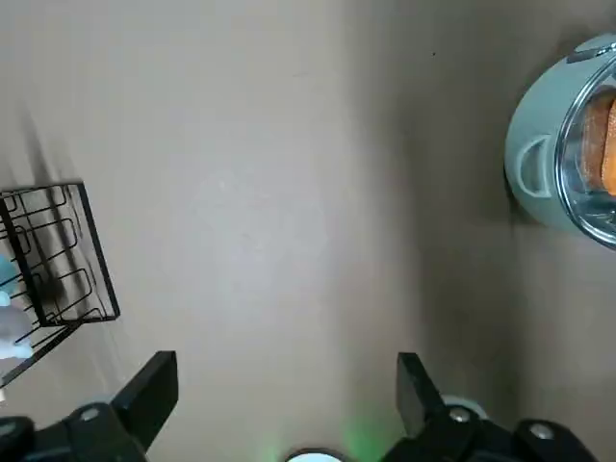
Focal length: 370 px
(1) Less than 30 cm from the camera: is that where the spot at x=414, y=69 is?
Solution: Nope
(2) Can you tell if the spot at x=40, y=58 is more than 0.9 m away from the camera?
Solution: Nope
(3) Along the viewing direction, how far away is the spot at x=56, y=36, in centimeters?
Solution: Roughly 50.9 cm.
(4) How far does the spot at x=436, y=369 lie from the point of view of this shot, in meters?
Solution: That's 0.633 m.
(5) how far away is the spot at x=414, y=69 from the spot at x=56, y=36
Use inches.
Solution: Best guess: 19.4 in.
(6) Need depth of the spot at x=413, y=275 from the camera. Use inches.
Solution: 23.2 in, roughly.
